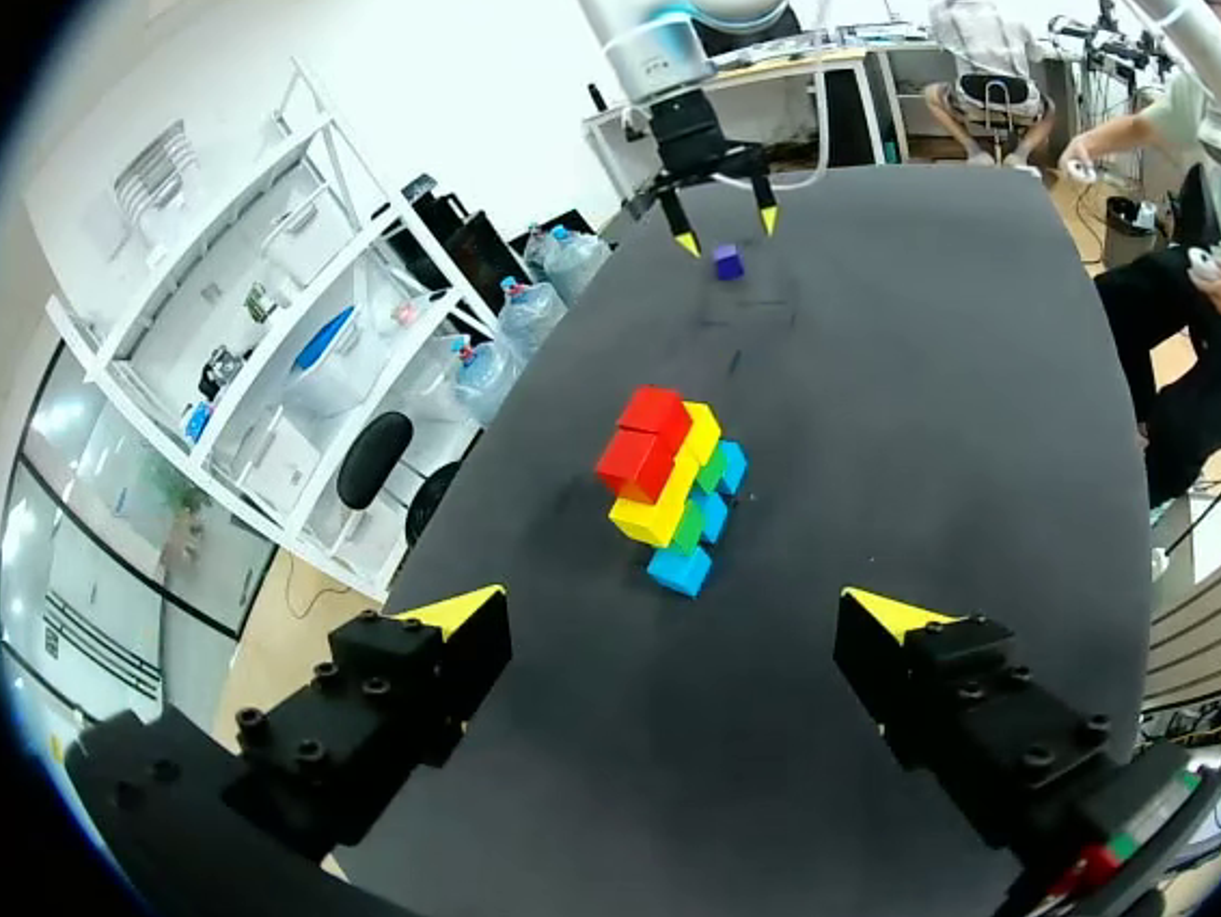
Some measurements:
In a coordinate system for this image where y increases upward, would the red cube @ 637,460 get a higher y value than the purple cube @ 728,257? No
If the camera faces along -z, as in OpenGL, which would have the larger z coordinate, the purple cube @ 728,257 or the yellow cube @ 652,525? The yellow cube
Imagine walking toward the camera from a point far beyond both objects along its line of sight. Which would you reach second, the yellow cube @ 652,525 or the purple cube @ 728,257? The yellow cube
In a coordinate system for this image where y increases upward, would the purple cube @ 728,257 get a higher y value than the yellow cube @ 652,525? Yes
